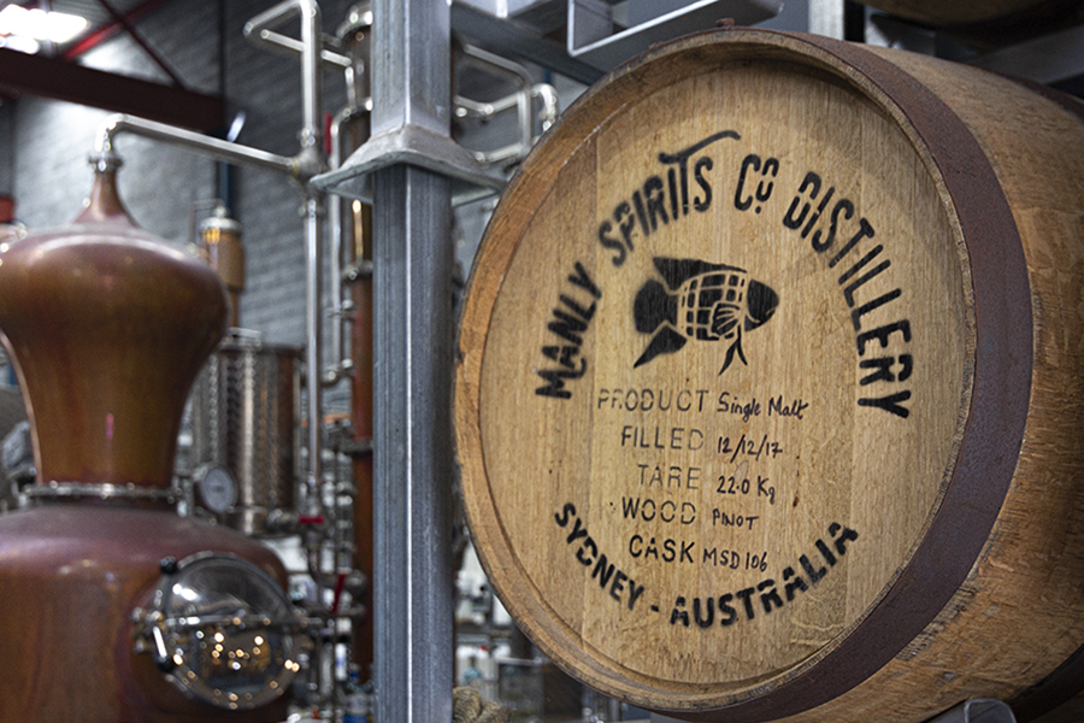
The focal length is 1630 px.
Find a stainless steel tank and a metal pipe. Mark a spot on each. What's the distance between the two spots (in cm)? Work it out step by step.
Stainless steel tank: at (247, 433), depth ≈ 499.2 cm
Metal pipe: at (313, 346), depth ≈ 456.6 cm
Offset in the image plane ≈ 37.1 cm
Depth offset = 499.2 − 456.6 = 42.6 cm
Straight-line distance = √(offset in the image plane² + depth offset²) = √(37.1² + 42.6²) = 56.5 cm
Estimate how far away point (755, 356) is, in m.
2.21
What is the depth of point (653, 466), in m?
2.28
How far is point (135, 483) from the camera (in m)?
3.63
